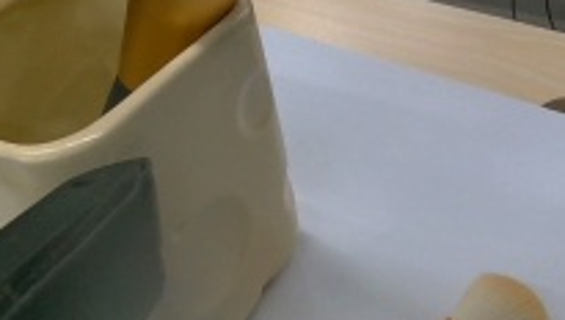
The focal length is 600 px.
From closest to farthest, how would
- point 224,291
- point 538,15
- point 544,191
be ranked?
point 224,291 < point 544,191 < point 538,15

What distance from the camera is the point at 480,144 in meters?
0.26

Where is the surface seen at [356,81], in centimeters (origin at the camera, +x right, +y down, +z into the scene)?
(4.0, -4.1, 31.1)

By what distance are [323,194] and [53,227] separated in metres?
0.19

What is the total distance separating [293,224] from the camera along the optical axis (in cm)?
22.6

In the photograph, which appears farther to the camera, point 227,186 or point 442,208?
point 442,208

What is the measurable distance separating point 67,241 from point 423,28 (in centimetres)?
33.9

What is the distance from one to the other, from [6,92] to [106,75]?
34 mm

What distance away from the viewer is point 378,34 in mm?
380

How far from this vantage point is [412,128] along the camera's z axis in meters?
0.28

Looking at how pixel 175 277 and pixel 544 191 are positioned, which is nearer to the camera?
pixel 175 277

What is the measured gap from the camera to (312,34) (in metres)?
0.39

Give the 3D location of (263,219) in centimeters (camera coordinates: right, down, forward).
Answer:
(-0.5, 1.9, 20.3)

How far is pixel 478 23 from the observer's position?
0.38 meters

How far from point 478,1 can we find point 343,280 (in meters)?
1.46

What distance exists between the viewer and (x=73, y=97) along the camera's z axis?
0.743 feet

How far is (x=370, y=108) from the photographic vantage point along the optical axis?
0.965 feet

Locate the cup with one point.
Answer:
(81, 128)
